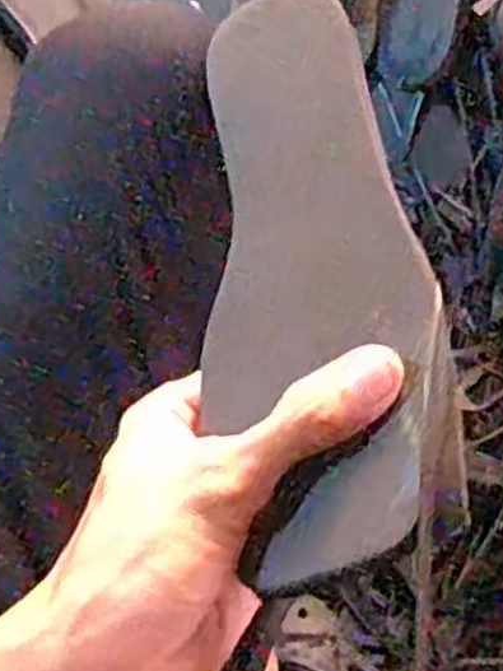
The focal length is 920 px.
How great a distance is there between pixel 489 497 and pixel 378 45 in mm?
324

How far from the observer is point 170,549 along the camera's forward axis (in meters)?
0.287

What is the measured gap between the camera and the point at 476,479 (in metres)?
0.619

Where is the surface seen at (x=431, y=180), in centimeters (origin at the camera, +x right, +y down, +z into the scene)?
(12.8, -11.1, 64.8)

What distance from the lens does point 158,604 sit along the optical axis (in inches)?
11.41

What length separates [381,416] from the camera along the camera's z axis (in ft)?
0.970

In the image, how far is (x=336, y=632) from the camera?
0.579m

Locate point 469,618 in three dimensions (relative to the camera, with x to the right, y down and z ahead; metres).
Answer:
(0.142, 0.184, 0.603)

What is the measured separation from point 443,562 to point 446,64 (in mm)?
340

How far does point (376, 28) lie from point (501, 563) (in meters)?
0.380

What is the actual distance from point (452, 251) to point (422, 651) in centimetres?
26.8

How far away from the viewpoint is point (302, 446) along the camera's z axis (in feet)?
0.957

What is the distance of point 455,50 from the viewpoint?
0.631 meters

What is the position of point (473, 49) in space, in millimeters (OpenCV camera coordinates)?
(155, -201, 631)

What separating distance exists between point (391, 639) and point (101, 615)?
0.346 metres

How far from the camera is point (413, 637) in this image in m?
0.592

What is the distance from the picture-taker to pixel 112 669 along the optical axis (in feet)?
0.963
